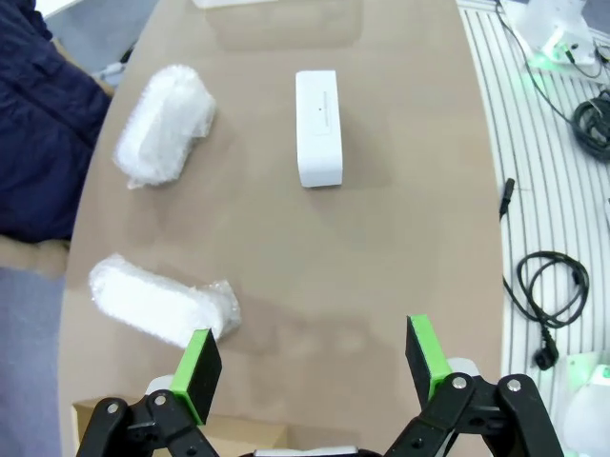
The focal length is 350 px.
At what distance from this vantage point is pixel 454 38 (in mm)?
461

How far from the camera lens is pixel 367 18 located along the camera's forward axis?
486mm

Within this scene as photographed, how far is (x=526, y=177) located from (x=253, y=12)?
564 mm

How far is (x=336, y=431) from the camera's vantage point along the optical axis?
343mm

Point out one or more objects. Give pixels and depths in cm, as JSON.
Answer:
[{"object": "floor", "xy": [548, 294], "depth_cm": 47.0}, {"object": "wrapped clocks", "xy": [161, 305], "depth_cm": 32.1}, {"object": "bare clock", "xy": [318, 128], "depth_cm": 36.0}]

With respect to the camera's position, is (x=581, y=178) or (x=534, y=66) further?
(x=534, y=66)

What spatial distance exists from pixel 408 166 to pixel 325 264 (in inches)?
6.29

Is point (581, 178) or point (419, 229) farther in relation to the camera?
point (581, 178)

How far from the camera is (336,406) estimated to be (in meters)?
0.351

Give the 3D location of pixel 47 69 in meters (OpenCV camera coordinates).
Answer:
(-0.469, -0.297, 0.443)

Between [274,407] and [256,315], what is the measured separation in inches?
4.31

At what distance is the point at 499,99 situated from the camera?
0.571 m

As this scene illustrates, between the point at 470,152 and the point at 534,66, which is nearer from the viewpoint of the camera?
the point at 470,152

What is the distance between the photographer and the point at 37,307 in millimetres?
1472

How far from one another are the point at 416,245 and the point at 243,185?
0.737 ft

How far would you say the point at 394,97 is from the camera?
1.446ft

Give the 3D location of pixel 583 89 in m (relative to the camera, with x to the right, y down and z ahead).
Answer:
(0.629, -0.332, 0.559)

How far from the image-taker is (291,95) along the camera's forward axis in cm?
45.8
